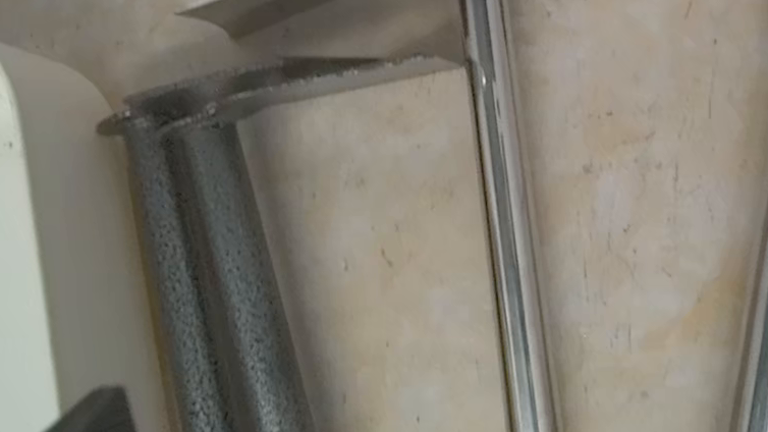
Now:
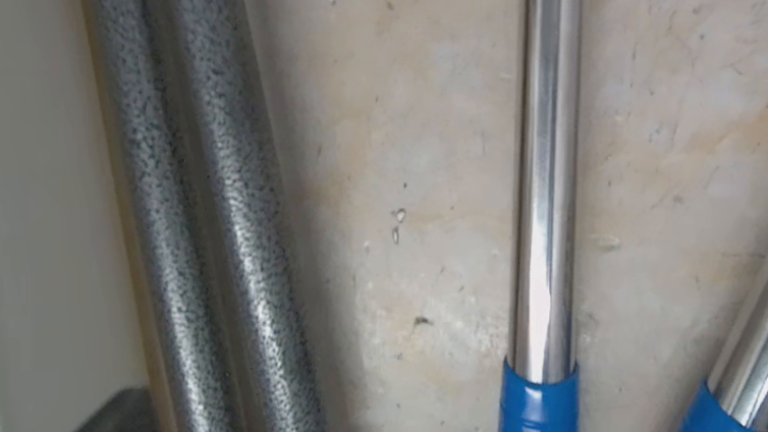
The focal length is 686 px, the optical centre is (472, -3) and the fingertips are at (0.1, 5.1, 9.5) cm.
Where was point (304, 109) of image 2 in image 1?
[329, 363]
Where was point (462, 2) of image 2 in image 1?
[446, 251]
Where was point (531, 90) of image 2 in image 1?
[503, 315]
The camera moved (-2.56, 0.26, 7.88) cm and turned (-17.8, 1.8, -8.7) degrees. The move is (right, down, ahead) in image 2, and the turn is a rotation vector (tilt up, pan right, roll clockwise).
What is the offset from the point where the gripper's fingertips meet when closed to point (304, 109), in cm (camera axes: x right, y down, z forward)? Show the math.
Match in image 1: (329, 363)
Lens distortion: small, but non-square pixels can throw off triangulation
Estimated depth ≈ 24.3 cm
Right of the camera ≈ -6.0 cm
Down from the camera ≈ 3.7 cm
Offset = (right, down, depth) − fingertips = (-6.0, 3.7, 24.3) − (0.1, 5.1, 9.5) = (-6.1, -1.4, 14.8) cm
If I closed now, would that point be between the fingertips? no
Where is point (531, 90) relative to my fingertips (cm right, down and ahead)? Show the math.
Match in image 1: (503, 315)
Lens distortion: small
With the camera's turn undone = (503, 315) rotated by (17.8, -1.8, 8.7) degrees = (451, 82)
Disparity in x = 451 − 531 = -80 px
Pixels from centre = 451 − 472 = -21 px
Depth = (focal length × move right − pixels from centre × move ahead) / disparity = (686 × (-2.56) − (-21) × 7.88) / (-80) = (-1756.16 − (-165.48)) / (-80) = -1590.68 / (-80) = 19.9 cm
Right of the camera ≈ 1.7 cm
Down from the camera ≈ 2.5 cm
Offset = (right, down, depth) − fingertips = (1.7, 2.5, 19.9) − (0.1, 5.1, 9.5) = (1.6, -2.6, 10.4) cm
If I closed now, would that point be between the fingertips? no
